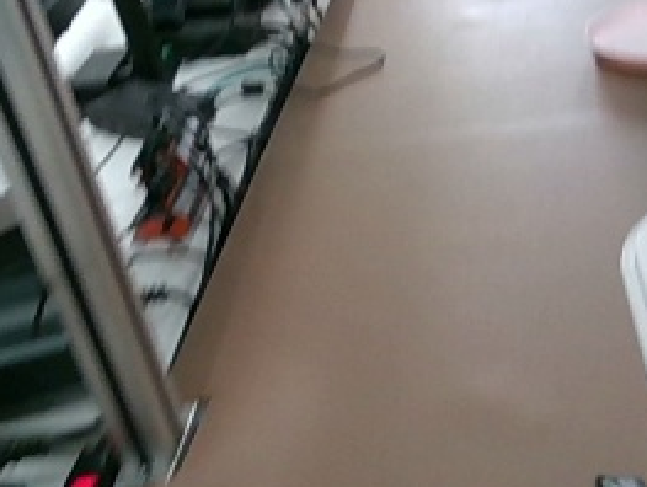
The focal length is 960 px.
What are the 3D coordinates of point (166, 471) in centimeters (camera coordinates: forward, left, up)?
(67.6, 10.6, -15.3)

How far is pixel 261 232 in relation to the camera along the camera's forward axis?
94.0cm

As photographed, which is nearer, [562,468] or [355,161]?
[562,468]

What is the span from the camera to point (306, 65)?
1.30 m

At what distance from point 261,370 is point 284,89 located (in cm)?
54.8

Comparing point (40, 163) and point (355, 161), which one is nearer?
point (40, 163)

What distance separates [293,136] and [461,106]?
197 mm

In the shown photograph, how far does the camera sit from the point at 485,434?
64.9 cm

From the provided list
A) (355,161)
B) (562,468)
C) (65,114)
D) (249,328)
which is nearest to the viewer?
(65,114)

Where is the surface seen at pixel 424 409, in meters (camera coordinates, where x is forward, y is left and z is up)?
(0.682, -0.072, -0.115)

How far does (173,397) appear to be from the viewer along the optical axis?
66.2 cm

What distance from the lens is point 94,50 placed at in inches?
55.98

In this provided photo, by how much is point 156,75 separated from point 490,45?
1.488ft

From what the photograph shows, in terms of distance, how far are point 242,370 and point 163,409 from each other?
11.4 cm

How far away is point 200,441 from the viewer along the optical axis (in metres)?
0.70

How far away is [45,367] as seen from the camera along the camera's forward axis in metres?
0.74

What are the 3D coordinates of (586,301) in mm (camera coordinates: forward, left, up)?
(743, -206, -44)

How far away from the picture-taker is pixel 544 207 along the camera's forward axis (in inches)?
34.14

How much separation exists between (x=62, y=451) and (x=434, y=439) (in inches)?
10.56

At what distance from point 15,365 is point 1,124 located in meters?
0.27

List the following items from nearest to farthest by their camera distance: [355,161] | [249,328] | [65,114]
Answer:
1. [65,114]
2. [249,328]
3. [355,161]

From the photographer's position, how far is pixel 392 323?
30.40 inches
